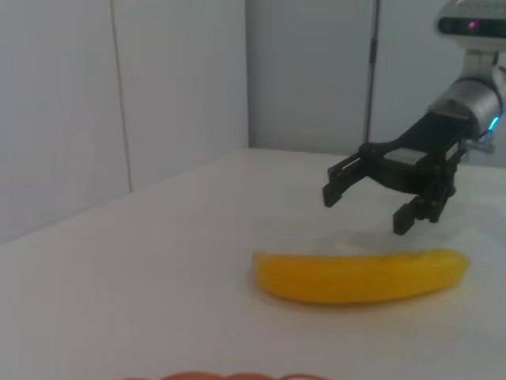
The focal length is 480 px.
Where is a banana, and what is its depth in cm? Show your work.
Location: (360, 275)
Opposite edges: (255, 280), (464, 275)
Span in pixels = sqrt((464 - 255)**2 + (280 - 275)**2) = 209 px
Actual span ~ 17.9 cm
Distance from the camera = focal length * actual span / span in pixels = 480 * 17.9 / 209 = 41.1 cm
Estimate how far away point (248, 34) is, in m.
0.963
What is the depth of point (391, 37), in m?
0.843
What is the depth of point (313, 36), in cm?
90.5
